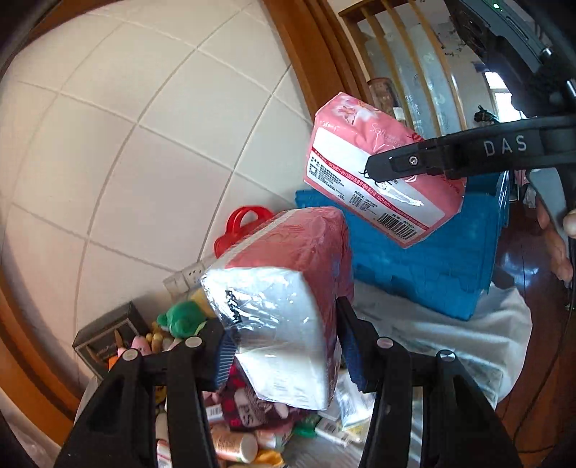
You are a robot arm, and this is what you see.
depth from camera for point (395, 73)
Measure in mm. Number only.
1146

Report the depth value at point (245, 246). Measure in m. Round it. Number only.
0.10

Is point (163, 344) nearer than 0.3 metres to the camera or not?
No

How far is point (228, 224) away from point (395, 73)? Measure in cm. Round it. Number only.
164

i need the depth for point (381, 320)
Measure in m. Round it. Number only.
0.47

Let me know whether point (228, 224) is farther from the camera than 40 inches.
No

